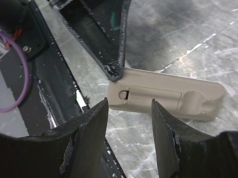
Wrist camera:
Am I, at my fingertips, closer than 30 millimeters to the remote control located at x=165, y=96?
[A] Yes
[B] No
[B] No
